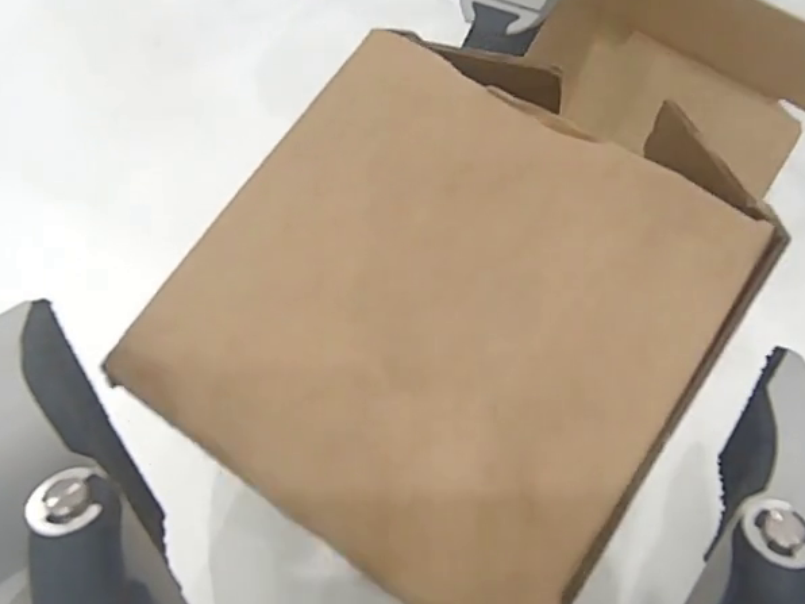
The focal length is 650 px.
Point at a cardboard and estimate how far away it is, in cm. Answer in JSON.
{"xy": [466, 299], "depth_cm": 10.7}
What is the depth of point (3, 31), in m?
0.261
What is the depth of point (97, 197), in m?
0.221
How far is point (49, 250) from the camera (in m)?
0.211
